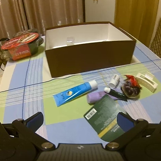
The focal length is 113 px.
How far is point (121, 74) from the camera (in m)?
0.402
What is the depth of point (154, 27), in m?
0.853
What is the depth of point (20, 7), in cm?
101.9
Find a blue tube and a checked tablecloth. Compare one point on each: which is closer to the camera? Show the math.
Blue tube: at (74, 92), depth ≈ 33.7 cm
Checked tablecloth: at (34, 74), depth ≈ 42.5 cm
Depths: 33.7 < 42.5
Answer: blue tube
